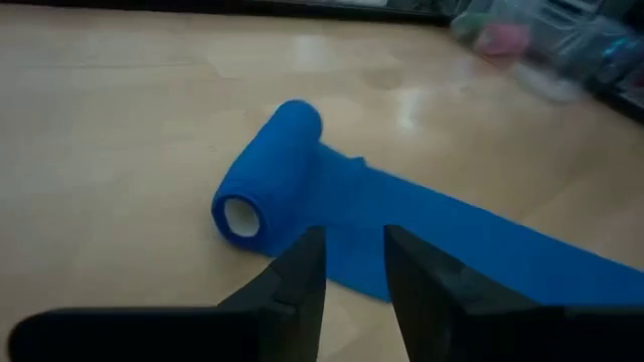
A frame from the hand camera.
What's the camera depth reading for the spot at <536, 88>? [inches] Tell me briefly.
About 19.8 inches from the camera.
how far between the short roll at <264, 186> and the spot at <357, 127>
[inches] Answer in a sentence.
That's roughly 5.7 inches.
Tell me which of the short roll at <264, 186> and the spot at <357, 127> is more distant from the lens. Answer in a sentence.
It's the spot at <357, 127>.
